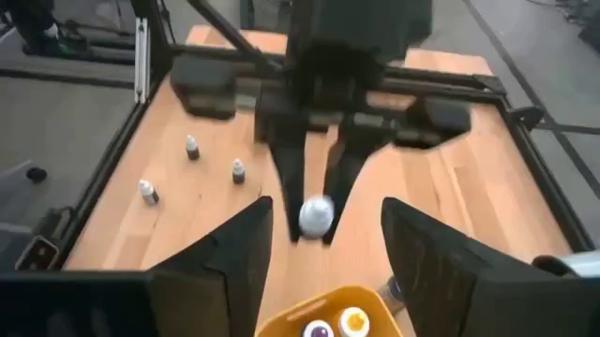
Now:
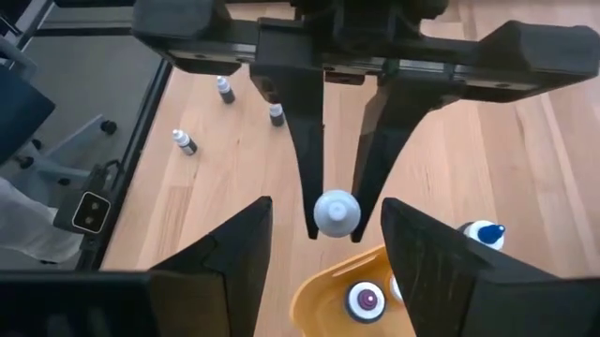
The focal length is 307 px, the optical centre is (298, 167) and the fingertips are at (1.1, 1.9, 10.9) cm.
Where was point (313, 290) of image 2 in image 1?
[269, 334]
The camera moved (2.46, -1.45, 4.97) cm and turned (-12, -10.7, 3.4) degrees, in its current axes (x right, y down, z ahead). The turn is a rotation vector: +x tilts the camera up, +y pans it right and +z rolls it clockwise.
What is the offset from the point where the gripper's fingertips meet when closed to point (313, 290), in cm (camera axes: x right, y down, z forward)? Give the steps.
In image 1: (269, 334)
Lens distortion: small
Without the rotation = (269, 334) rotated by (12, 10.7, -3.4) degrees = (334, 258)
Shift in y = 258 - 290 = -32 px
Pixels from centre = 258 - 167 = 91 px
Depth = (focal length · move down - pixels from centre · move ahead) / shift = (307 · (-1.45) - 91 · 4.97) / (-32) = (-445.15 - 452.27) / (-32) = -897.42 / (-32) = 28.0 cm
Right of the camera = (x - centre x) · depth / focal length = (313 - 298) · 28.0 / 307 = 1.4 cm
Down from the camera = (y - centre y) · depth / focal length = (290 - 167) · 28.0 / 307 = 11.2 cm
From the fingertips = (right, down, depth) - fingertips = (1.4, 11.2, 28.0) - (1.1, 1.9, 10.9) = (0.3, 9.3, 17.1) cm
Between the fingers? no
